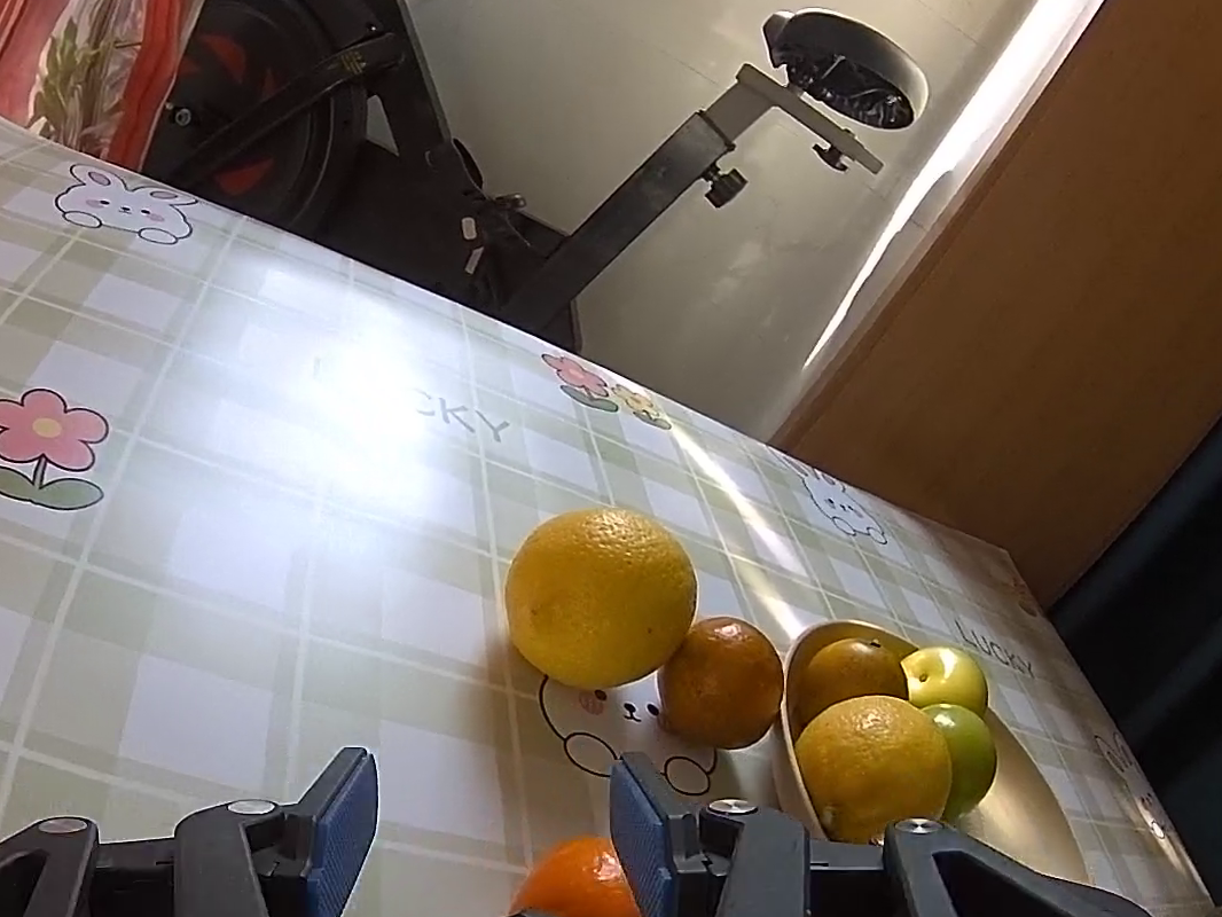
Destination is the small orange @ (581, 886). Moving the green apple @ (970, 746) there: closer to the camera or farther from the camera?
Closer
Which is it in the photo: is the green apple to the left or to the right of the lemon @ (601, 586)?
Right
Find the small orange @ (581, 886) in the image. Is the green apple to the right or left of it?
Right
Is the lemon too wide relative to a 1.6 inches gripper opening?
Yep
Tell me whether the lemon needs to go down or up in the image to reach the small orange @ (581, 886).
Down
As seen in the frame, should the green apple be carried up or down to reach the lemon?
Up
